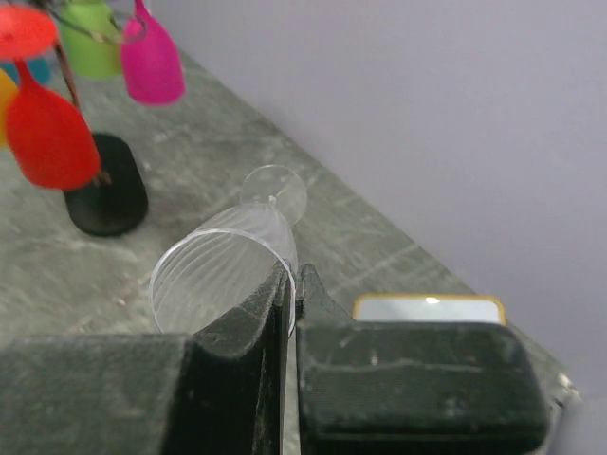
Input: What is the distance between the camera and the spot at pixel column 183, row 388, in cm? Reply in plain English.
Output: Relative to the camera, the spot at pixel column 183, row 388 sits at a depth of 3.1 centimeters.
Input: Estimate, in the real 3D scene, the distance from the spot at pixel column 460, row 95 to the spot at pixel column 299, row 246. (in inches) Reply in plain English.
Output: The spot at pixel column 460, row 95 and the spot at pixel column 299, row 246 sit about 13.6 inches from each other.
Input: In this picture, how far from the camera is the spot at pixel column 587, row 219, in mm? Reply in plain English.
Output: Seen from the camera, the spot at pixel column 587, row 219 lies at a depth of 471 millimeters.
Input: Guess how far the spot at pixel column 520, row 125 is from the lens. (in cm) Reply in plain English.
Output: The distance between the lens and the spot at pixel column 520, row 125 is 46.5 centimeters.
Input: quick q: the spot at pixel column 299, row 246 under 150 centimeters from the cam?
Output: yes
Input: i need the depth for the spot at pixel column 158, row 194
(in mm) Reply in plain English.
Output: The spot at pixel column 158, row 194 sits 652 millimeters from the camera.
